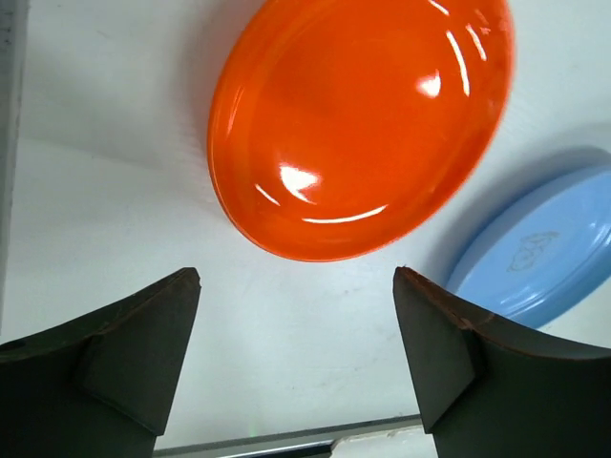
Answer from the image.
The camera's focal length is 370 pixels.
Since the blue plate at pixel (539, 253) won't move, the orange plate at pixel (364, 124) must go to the right in the image to meet it.
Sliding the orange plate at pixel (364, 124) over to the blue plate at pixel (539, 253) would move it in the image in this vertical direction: down.
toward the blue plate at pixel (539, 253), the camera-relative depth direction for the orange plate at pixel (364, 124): farther
